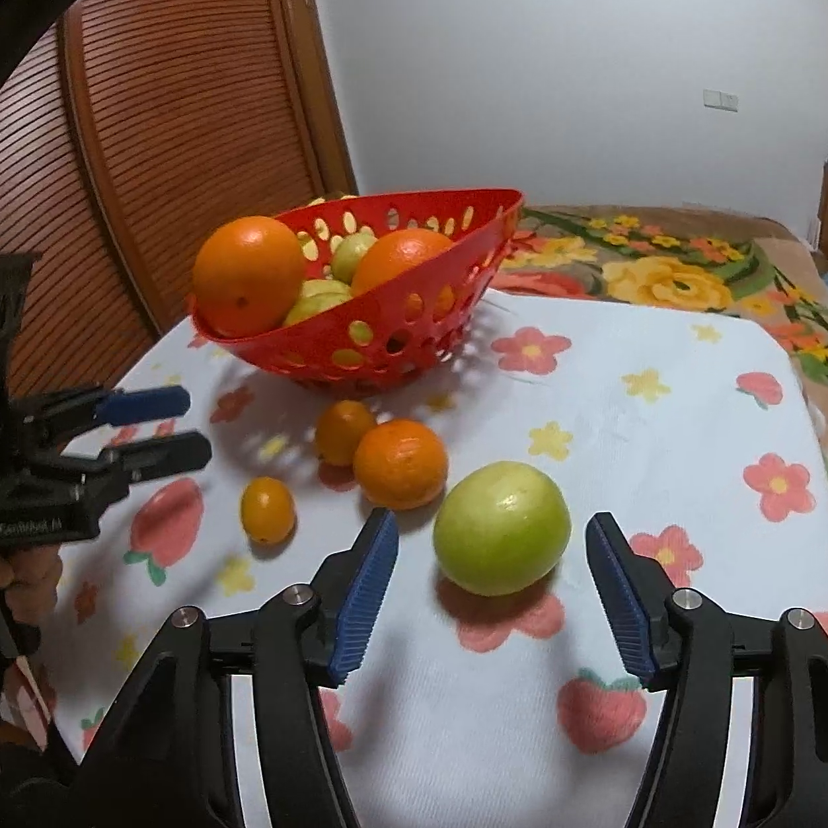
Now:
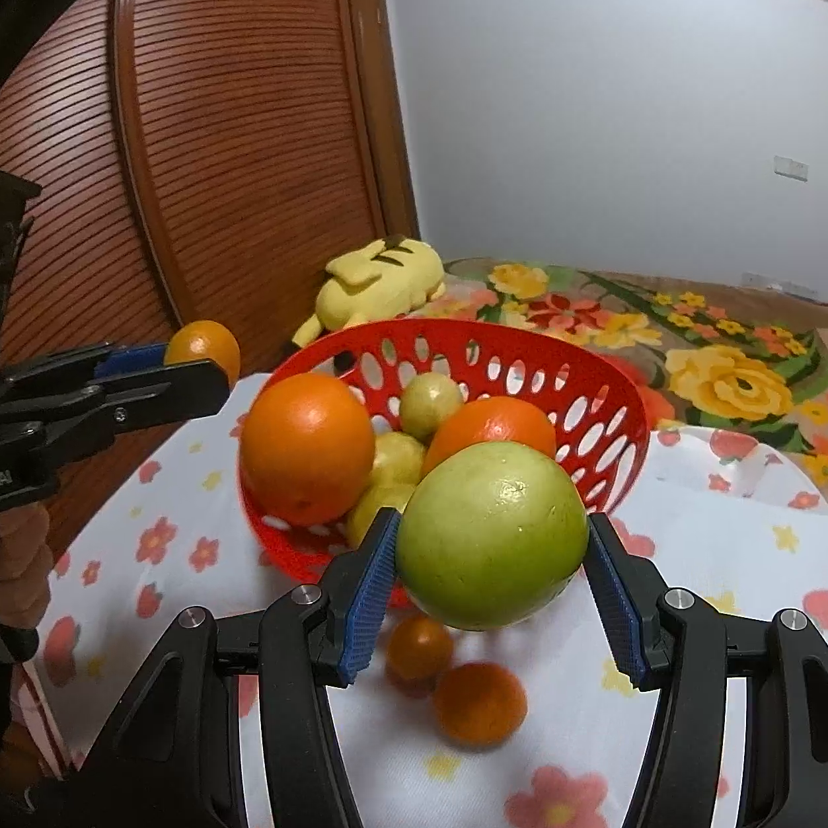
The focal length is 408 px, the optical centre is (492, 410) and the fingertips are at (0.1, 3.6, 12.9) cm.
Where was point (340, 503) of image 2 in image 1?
[277, 301]
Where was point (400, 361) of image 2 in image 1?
[331, 235]
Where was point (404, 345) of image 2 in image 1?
[334, 222]
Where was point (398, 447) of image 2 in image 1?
[329, 285]
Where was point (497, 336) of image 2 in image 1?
[414, 202]
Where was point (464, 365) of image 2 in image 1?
[386, 229]
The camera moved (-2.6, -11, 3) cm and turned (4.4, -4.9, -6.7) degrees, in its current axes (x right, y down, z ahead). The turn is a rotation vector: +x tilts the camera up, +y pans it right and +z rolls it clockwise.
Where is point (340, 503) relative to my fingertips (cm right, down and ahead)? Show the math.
In image 1: (277, 301)
Lens distortion: too large to triangulate
Depth ≈ 19.7 cm
Right of the camera ≈ -7.8 cm
Down from the camera ≈ 4.8 cm
Offset = (right, down, depth) − fingertips = (-7.8, 4.8, 19.7) − (0.1, 3.6, 12.9) = (-7.9, 1.2, 6.8) cm
Between the fingers? no
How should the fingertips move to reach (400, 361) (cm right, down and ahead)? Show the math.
In image 1: (331, 235)
Lens distortion: too large to triangulate
Depth ≈ 32.4 cm
Right of the camera ≈ -7.5 cm
Down from the camera ≈ -4.0 cm
Offset = (right, down, depth) − fingertips = (-7.5, -4.0, 32.4) − (0.1, 3.6, 12.9) = (-7.6, -7.6, 19.5) cm
Between the fingers? no
